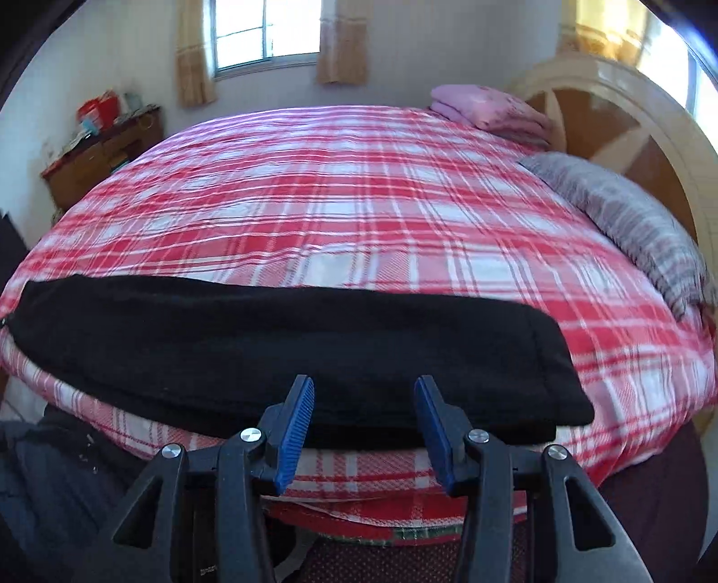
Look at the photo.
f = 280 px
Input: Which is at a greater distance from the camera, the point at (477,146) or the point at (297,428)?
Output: The point at (477,146)
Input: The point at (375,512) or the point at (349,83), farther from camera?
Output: The point at (349,83)
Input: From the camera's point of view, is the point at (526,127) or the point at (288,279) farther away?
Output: The point at (526,127)
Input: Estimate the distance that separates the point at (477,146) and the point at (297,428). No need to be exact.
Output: 89 cm
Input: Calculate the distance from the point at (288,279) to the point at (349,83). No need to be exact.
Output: 228 cm
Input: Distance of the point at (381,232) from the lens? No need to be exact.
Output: 34 cm
